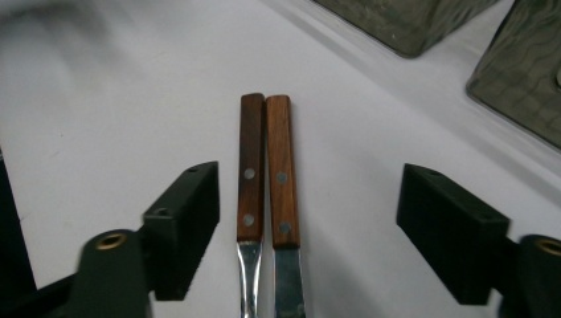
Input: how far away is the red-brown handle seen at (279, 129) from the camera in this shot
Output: 17.2 centimetres.
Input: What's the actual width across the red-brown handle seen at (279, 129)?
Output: 1.4 centimetres.
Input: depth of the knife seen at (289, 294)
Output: 13.0 centimetres.
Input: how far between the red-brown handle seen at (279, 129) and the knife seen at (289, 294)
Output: 9.0 centimetres.
